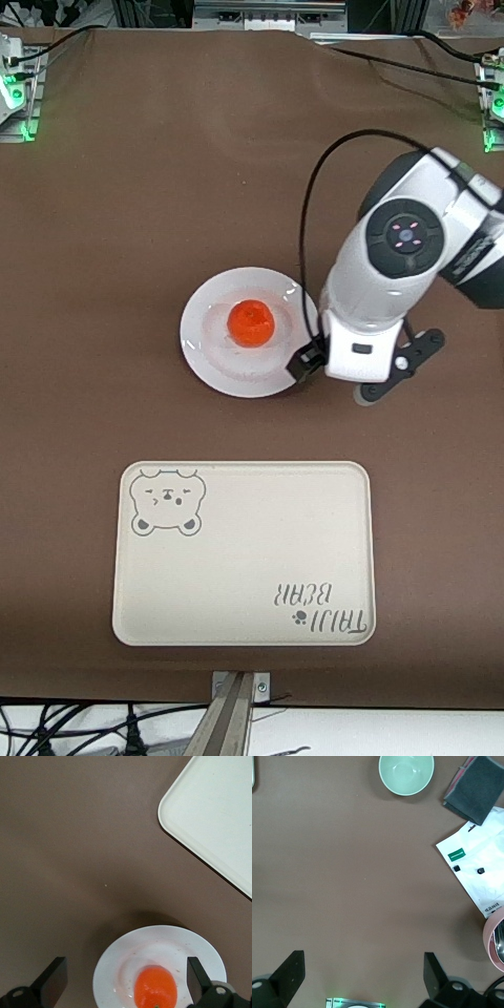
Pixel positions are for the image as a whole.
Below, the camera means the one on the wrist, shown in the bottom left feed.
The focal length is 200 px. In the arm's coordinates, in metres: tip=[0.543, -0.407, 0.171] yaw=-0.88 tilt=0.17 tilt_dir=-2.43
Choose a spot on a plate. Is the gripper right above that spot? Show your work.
Plate: pixel (128, 955)
Where the gripper would land: (133, 893)
Gap right in the image: about -0.011 m
Gap up in the image: about -0.111 m
Image right, in the arm's axes = (cos(yaw), sin(yaw)) = (cos(-0.88), sin(-0.88)) = (0.637, -0.771)
Image up, in the arm's axes = (-sin(yaw), cos(yaw)) = (0.771, 0.637)
Move = gap right * image right + gap up * image up = -0.011 * (0.637, -0.771) + (-0.111) * (0.771, 0.637) = (-0.093, -0.062) m
Goal = tip + move = (0.543, -0.407) + (-0.093, -0.062) = (0.450, -0.469) m
Length of the move = sqrt((-0.093)^2 + (-0.062)^2) = 0.112 m
Lined up (within 0.02 m)? 0.112 >= 0.02, so no
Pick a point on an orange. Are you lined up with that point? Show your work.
Orange: pixel (155, 987)
Where the gripper would land: (133, 893)
Gap right in the image: about 0.034 m
Gap up in the image: about -0.151 m
Image right, in the arm's axes = (cos(yaw), sin(yaw)) = (cos(-0.88), sin(-0.88)) = (0.637, -0.771)
Image up, in the arm's axes = (-sin(yaw), cos(yaw)) = (0.771, 0.637)
Move = gap right * image right + gap up * image up = 0.034 * (0.637, -0.771) + (-0.151) * (0.771, 0.637) = (-0.095, -0.122) m
Goal = tip + move = (0.543, -0.407) + (-0.095, -0.122) = (0.448, -0.529) m
Length of the move = sqrt((-0.095)^2 + (-0.122)^2) = 0.155 m
Lined up (within 0.02 m)? 0.155 >= 0.02, so no
